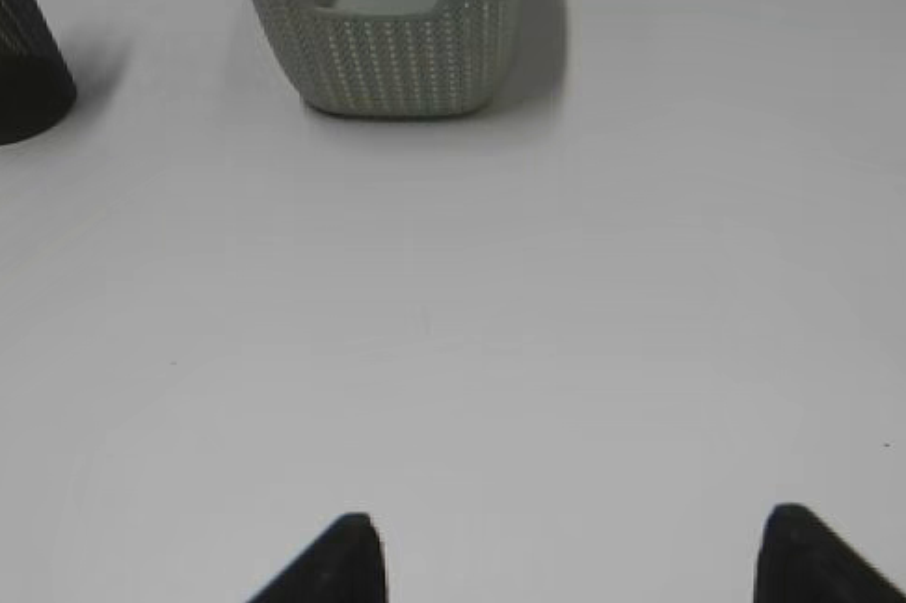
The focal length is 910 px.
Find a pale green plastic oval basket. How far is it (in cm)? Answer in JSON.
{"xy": [387, 62], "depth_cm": 50.1}
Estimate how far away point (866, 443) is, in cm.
40.1
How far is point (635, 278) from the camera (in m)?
0.461
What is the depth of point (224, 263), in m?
0.464
